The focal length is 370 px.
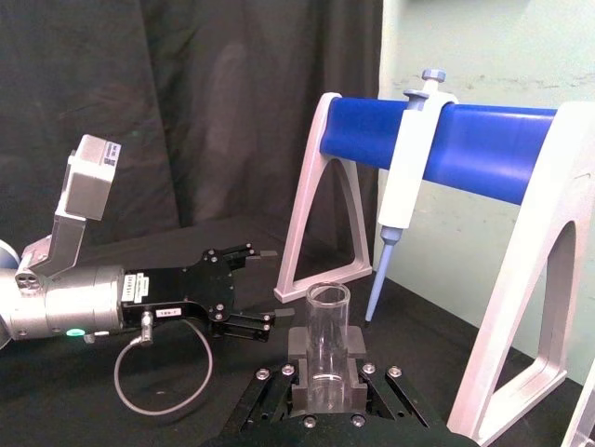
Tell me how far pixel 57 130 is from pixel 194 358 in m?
0.451

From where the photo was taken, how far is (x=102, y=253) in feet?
2.154

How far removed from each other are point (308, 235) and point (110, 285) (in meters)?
0.447

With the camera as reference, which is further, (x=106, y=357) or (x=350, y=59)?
(x=350, y=59)

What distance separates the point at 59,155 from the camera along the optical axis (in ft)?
1.991

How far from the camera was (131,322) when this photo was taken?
12.52 inches

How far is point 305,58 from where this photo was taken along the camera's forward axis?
752 mm

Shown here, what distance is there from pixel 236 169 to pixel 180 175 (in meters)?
0.115

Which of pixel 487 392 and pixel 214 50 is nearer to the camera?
pixel 487 392

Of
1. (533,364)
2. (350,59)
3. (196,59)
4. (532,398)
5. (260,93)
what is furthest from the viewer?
(350,59)

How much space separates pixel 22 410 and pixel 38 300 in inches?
5.73

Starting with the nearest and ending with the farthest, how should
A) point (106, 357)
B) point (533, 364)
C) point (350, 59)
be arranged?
1. point (533, 364)
2. point (106, 357)
3. point (350, 59)

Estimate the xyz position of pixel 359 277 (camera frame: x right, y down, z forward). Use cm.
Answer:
(9.9, 8.6, 58.2)

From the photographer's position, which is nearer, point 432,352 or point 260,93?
point 432,352

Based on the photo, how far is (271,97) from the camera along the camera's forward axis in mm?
748

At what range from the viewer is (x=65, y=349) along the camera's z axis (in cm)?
41.6

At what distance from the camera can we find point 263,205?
82.4 centimetres

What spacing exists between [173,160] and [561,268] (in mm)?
630

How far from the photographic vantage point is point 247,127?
0.748m

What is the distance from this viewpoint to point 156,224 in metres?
0.732

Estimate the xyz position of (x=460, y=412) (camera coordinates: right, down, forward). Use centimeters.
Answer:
(13.2, 15.1, 29.2)

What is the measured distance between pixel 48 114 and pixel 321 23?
52.9cm

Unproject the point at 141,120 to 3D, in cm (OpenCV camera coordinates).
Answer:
(-27.7, -18.5, 65.1)
